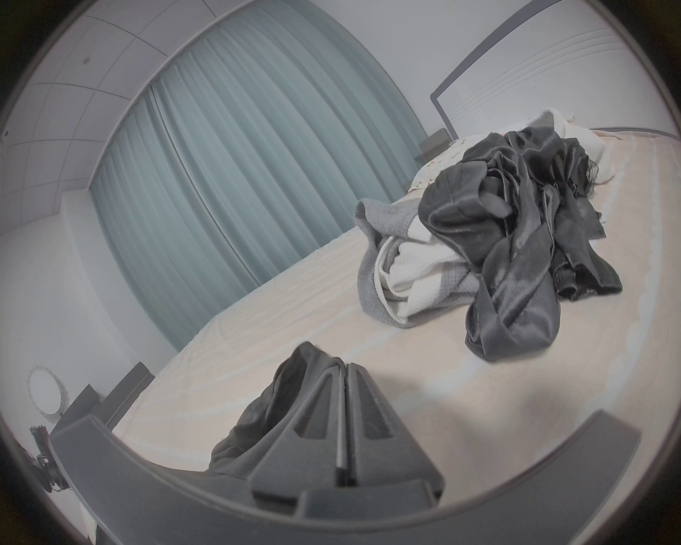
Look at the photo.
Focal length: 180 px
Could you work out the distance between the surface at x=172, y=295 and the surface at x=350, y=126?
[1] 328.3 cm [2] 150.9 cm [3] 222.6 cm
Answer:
3
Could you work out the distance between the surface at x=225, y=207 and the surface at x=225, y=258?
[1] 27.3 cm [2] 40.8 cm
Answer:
2
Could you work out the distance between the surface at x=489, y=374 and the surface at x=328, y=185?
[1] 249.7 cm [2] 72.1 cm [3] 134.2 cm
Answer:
3
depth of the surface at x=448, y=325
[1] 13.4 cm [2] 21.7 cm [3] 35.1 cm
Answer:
1
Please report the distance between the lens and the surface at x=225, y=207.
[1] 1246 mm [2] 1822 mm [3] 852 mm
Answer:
1
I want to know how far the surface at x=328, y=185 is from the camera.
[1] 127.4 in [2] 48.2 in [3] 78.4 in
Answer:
2
